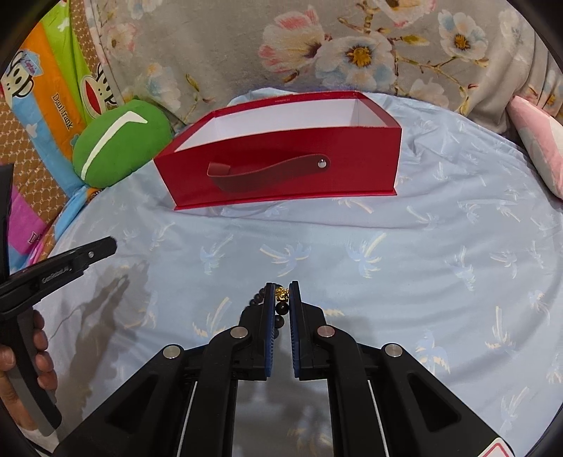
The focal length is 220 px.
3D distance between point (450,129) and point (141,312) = 66 cm
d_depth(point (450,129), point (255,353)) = 29 cm
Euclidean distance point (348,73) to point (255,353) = 63 cm
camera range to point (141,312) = 19 cm
